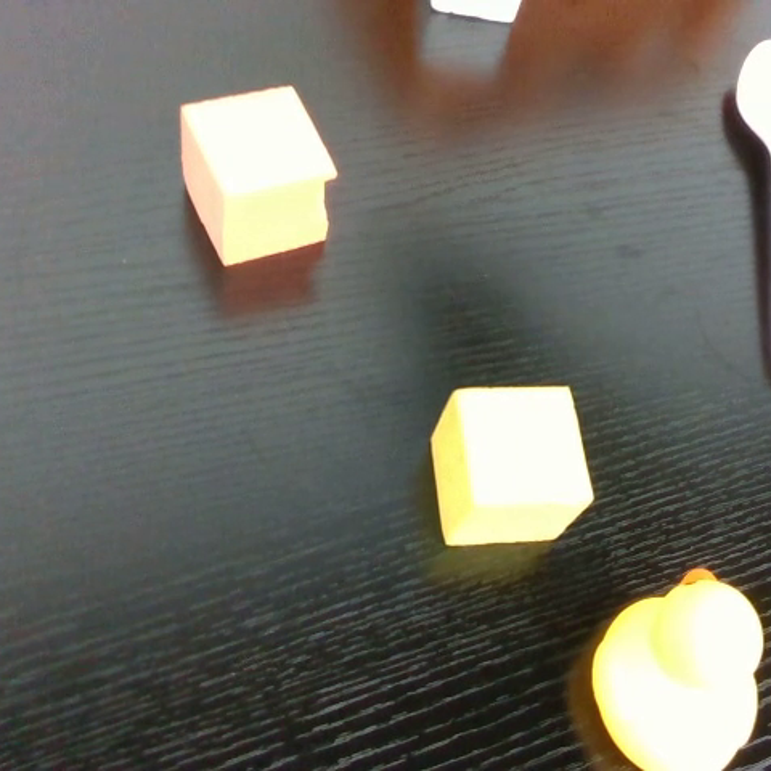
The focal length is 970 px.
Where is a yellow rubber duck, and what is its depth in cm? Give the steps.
Pixel: (680, 675)
Endpoints: (591, 670), (755, 670)
Size in pixels = 755 - 591 = 164 px
Physical size ≈ 4.6 cm
Distance from the camera = focal length × physical size / size in pixels = 970 × 4.6 / 164 = 27.2 cm
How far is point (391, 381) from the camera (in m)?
0.32
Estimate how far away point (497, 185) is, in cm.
37.8
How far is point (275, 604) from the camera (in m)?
0.28
